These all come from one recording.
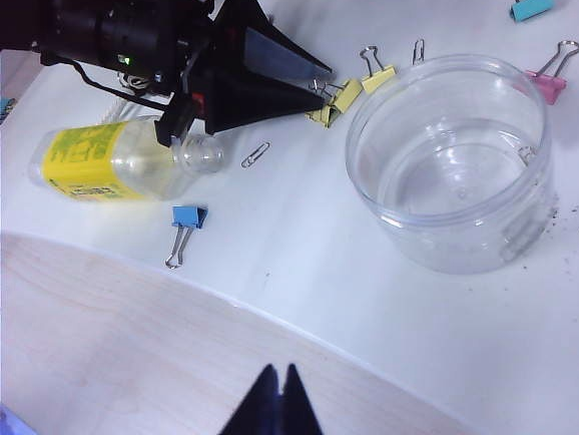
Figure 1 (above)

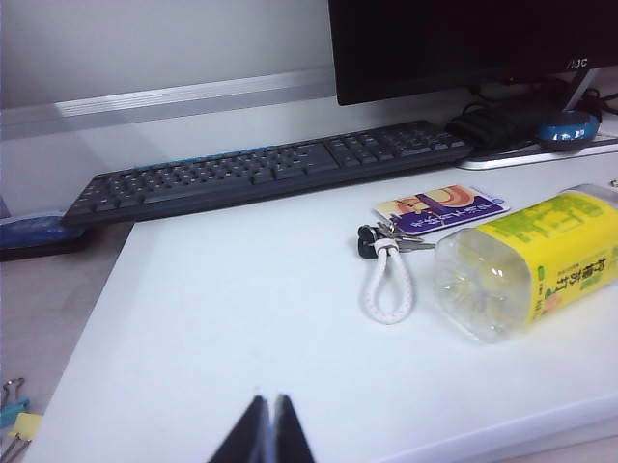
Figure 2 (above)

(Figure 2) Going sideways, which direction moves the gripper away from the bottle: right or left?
left

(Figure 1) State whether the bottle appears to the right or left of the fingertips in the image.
left

